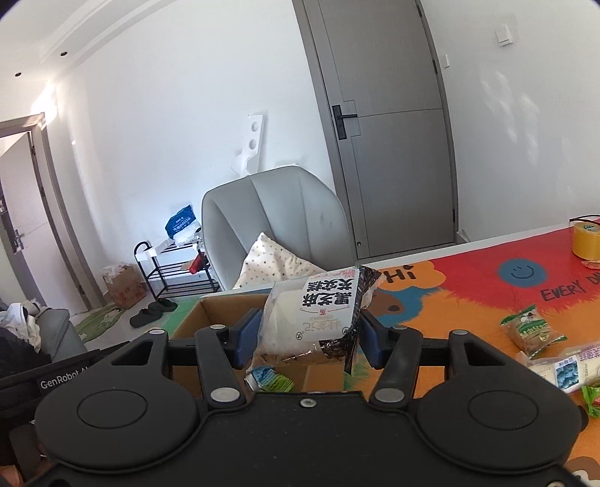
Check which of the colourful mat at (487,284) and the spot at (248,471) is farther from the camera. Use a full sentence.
Out of the colourful mat at (487,284) and the spot at (248,471), the one further from the camera is the colourful mat at (487,284).
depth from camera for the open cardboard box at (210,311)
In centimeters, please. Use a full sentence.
Measured from the camera, the open cardboard box at (210,311) is 30.8 cm away.
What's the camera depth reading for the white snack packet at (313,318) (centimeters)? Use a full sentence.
The range from the camera to the white snack packet at (313,318) is 12.3 cm.
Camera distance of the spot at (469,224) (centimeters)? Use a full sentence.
From the lens, the spot at (469,224) is about 165.8 cm away.
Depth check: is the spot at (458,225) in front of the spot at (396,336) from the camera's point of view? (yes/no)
no
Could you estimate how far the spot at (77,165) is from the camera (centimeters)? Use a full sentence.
Measured from the camera, the spot at (77,165) is 181.8 cm away.
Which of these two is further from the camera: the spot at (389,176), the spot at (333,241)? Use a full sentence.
Between the spot at (333,241) and the spot at (389,176), the one that lies farther from the camera is the spot at (389,176).
